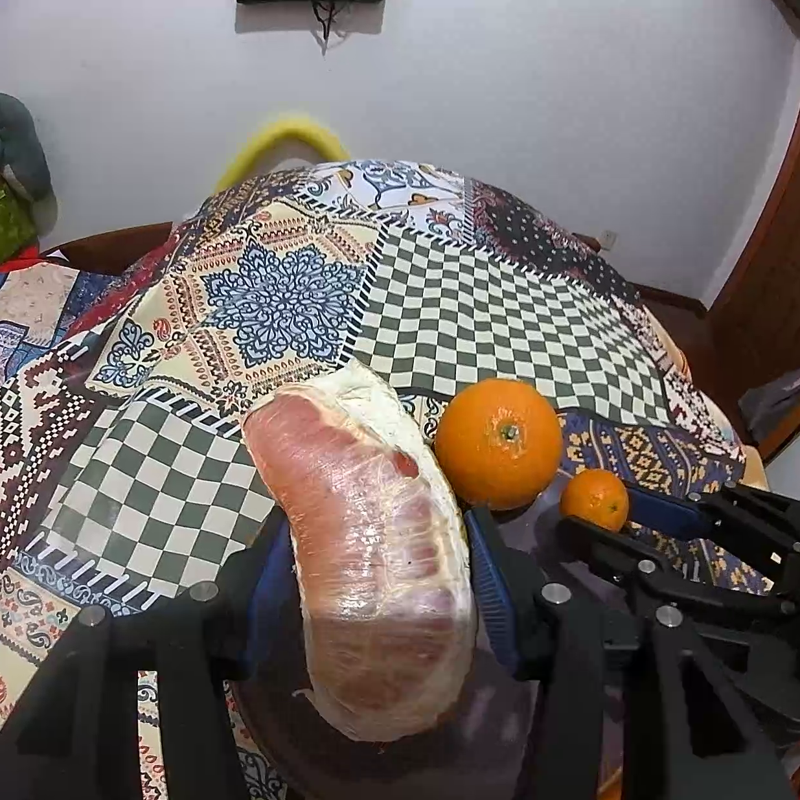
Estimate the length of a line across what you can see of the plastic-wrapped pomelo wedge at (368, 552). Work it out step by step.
Physical size ≈ 4.8 cm
Opposite edges: (296, 572), (463, 527)
Size in the image = √((463 − 296)² + (572 − 527)²) = 173 px
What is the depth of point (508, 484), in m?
0.17
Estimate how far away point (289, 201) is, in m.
0.33
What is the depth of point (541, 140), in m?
1.03
